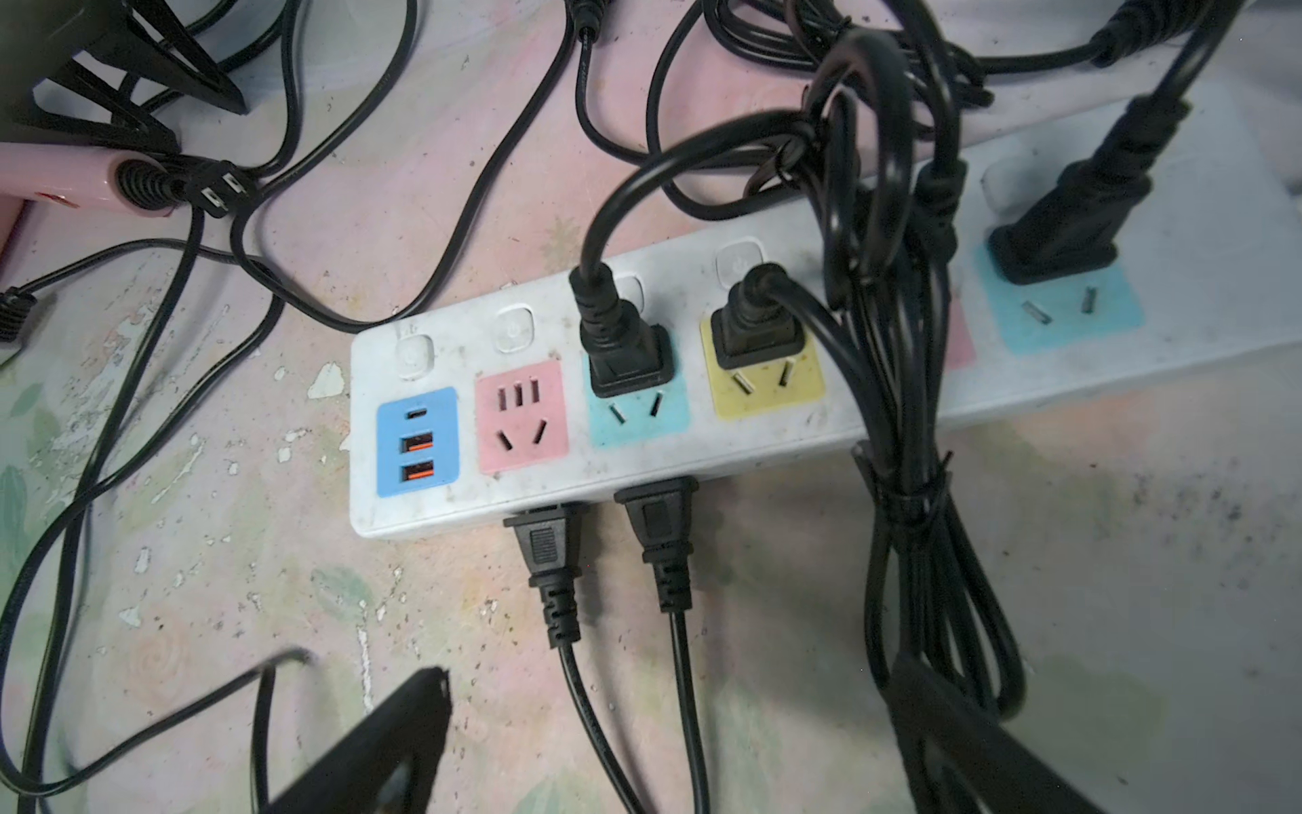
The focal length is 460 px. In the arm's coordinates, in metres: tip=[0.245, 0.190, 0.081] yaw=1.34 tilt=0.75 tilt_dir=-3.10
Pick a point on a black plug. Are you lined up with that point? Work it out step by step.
Black plug: at (1060, 239)
Spot straight below the gripper: (705, 626)
Offset right in the image ~ 0.102 m
Offset up in the image ~ 0.099 m
Image right, in the arm's axes = (cos(yaw), sin(yaw)) = (cos(1.34), sin(1.34)) = (0.229, 0.973)
Image up, in the arm's axes = (-sin(yaw), cos(yaw)) = (-0.973, 0.229)
Move = offset right * image right + offset up * image up = 0.102 * (0.229, 0.973) + 0.099 * (-0.973, 0.229) = (-0.073, 0.122) m
Goal = tip + move = (0.245, 0.190) + (-0.073, 0.122) = (0.172, 0.312) m
Length of the move = sqrt((-0.073)**2 + 0.122**2) = 0.142 m
Lined up (within 0.02 m)? 0.142 >= 0.02, so no
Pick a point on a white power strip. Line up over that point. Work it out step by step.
White power strip: at (485, 436)
Spot straight below the gripper: (705, 626)
Offset right in the image ~ -0.072 m
Offset up in the image ~ 0.060 m
Image right, in the arm's axes = (cos(yaw), sin(yaw)) = (cos(1.34), sin(1.34)) = (0.229, 0.973)
Image up, in the arm's axes = (-sin(yaw), cos(yaw)) = (-0.973, 0.229)
Move = offset right * image right + offset up * image up = -0.072 * (0.229, 0.973) + 0.060 * (-0.973, 0.229) = (-0.075, -0.056) m
Goal = tip + move = (0.245, 0.190) + (-0.075, -0.056) = (0.170, 0.134) m
Length of the move = sqrt((-0.075)**2 + (-0.056)**2) = 0.094 m
Already lined up (within 0.02 m)? 0.094 >= 0.02, so no
